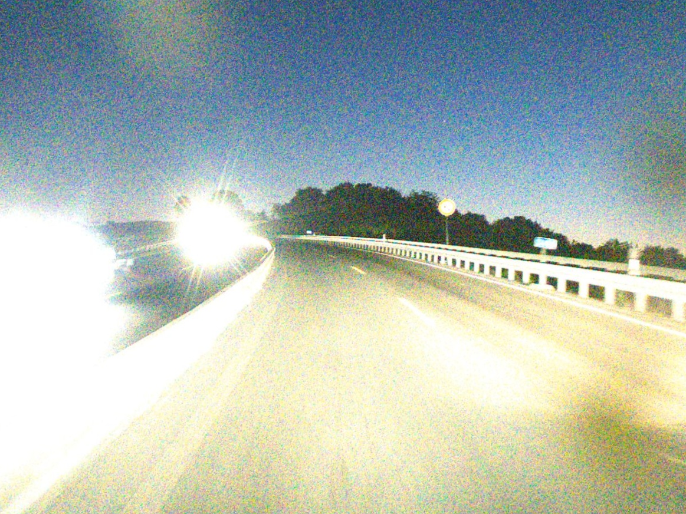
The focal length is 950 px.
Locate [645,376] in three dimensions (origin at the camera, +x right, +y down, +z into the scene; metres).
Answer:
(3.23, 1.22, 10.16)

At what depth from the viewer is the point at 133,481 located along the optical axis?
5.83m

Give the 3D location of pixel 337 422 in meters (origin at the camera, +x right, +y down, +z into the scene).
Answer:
(-0.05, 1.24, 7.52)

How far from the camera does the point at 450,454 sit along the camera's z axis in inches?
256

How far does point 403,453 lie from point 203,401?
7.93 ft

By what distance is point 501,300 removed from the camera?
68.0ft

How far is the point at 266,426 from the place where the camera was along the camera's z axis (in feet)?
24.6

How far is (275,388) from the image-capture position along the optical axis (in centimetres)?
914

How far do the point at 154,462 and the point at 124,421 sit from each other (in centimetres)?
97

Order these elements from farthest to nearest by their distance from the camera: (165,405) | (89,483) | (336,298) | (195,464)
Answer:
(336,298) → (165,405) → (195,464) → (89,483)

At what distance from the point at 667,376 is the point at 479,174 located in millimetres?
35095

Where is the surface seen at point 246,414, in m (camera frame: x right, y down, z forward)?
(-0.80, 1.24, 7.94)

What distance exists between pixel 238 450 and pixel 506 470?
6.05 feet

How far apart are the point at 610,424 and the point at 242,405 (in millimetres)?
3111

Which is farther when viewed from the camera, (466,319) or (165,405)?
(466,319)

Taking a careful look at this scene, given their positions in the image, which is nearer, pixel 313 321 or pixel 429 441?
pixel 429 441

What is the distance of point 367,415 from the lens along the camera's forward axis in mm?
7860

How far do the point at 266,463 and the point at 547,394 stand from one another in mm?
3649

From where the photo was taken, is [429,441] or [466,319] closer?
[429,441]

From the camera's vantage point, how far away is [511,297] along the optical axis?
71.3ft

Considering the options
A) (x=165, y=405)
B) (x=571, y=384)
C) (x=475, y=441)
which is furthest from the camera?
(x=571, y=384)

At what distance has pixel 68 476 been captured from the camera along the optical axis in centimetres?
558

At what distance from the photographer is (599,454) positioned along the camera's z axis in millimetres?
6633
